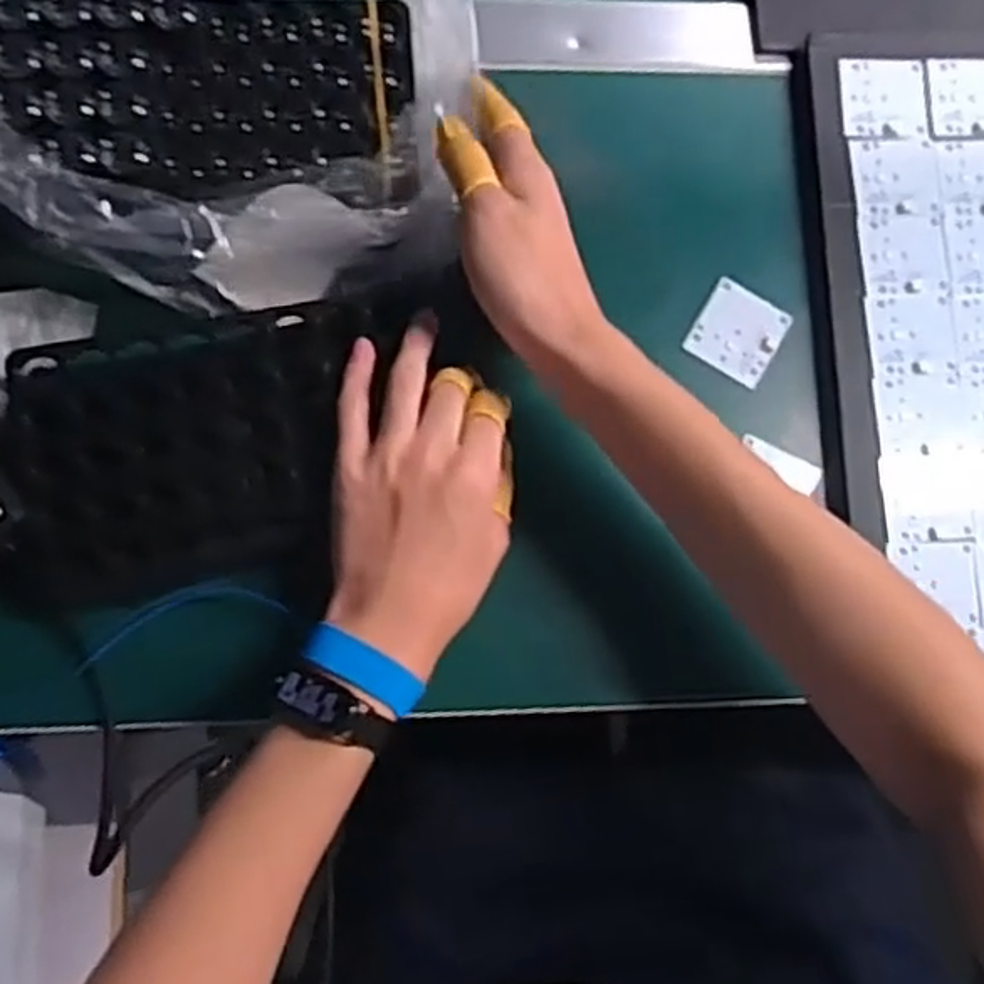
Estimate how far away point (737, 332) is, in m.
0.557
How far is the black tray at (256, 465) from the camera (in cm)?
49.2
